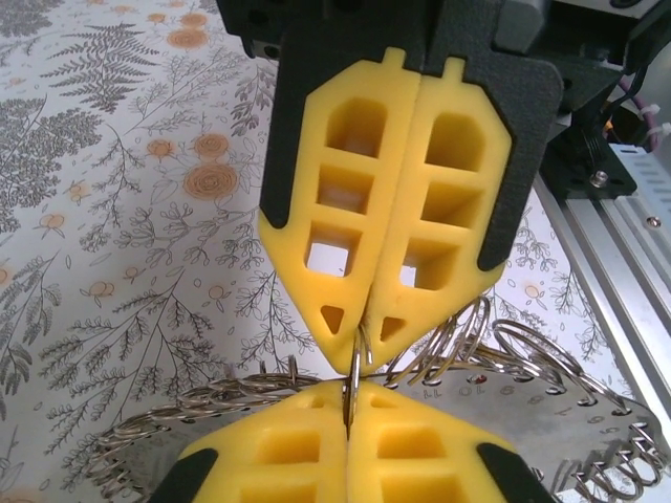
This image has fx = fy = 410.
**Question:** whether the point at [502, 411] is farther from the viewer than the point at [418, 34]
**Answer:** yes

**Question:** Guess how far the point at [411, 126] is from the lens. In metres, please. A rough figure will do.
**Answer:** 0.08m

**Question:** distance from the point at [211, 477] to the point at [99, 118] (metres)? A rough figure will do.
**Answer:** 0.36m

